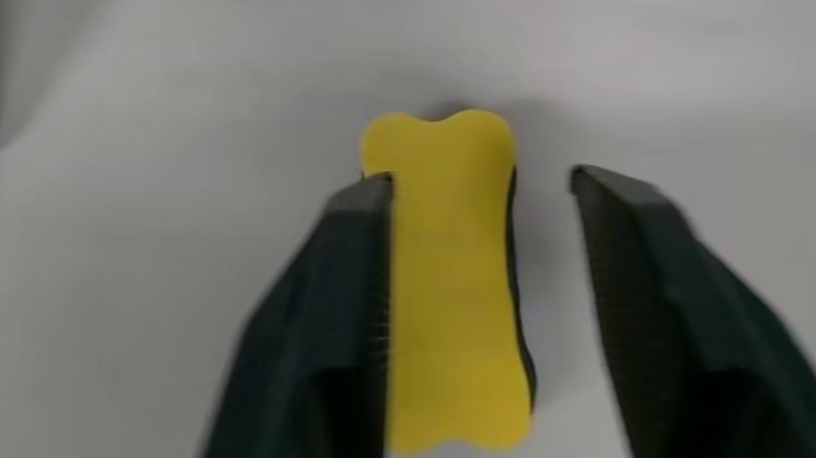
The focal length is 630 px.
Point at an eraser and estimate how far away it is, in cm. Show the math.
Pixel: (449, 298)
Edge pixels: (436, 120), (460, 441)
Size in the image = √((460 − 436)² + (441 − 120)²) = 322 px
True size ≈ 5.8 cm
Distance from the camera = focal length × true size / size in the image = 630 × 5.8 / 322 = 11.3 cm
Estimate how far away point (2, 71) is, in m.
0.15
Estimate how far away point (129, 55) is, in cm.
14.9
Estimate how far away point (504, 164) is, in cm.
11.6
